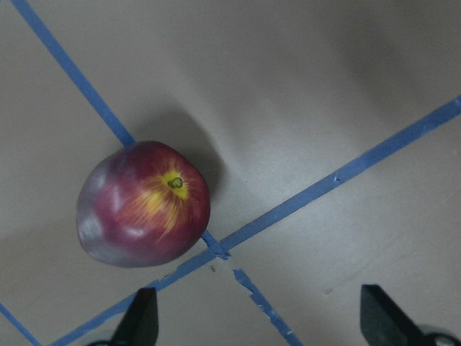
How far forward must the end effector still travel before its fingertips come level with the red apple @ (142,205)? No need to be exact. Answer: About 2 cm, forward only.
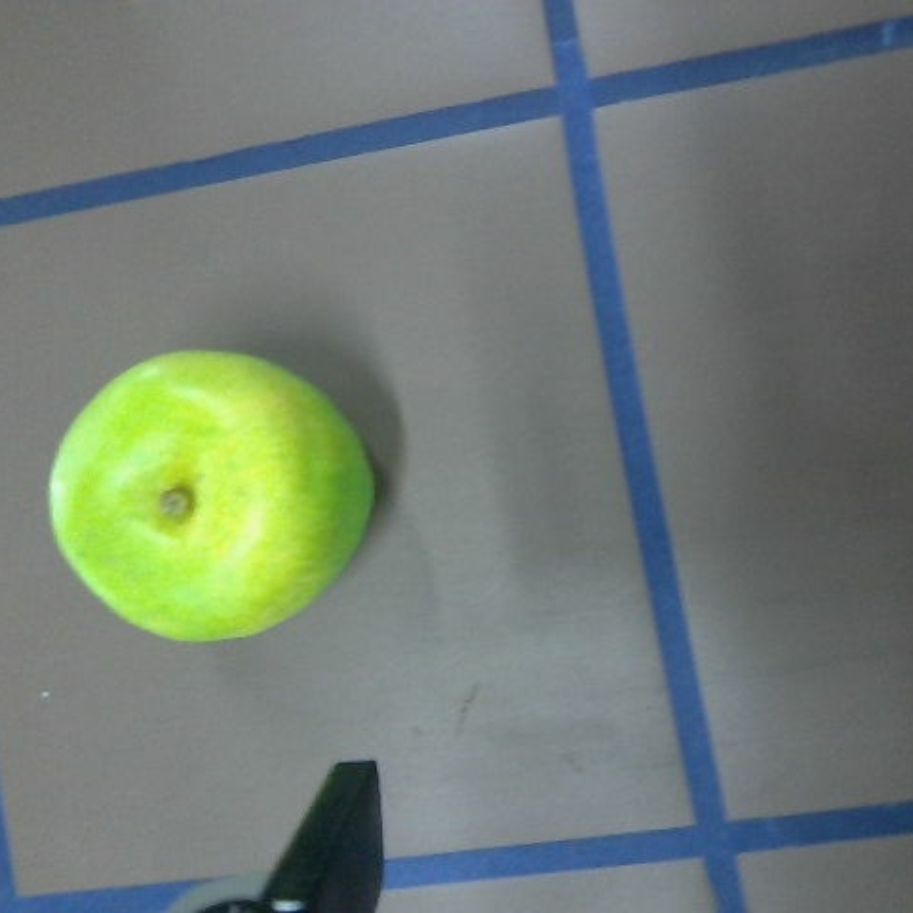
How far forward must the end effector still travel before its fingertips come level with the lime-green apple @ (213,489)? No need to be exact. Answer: About 8 cm, forward only.
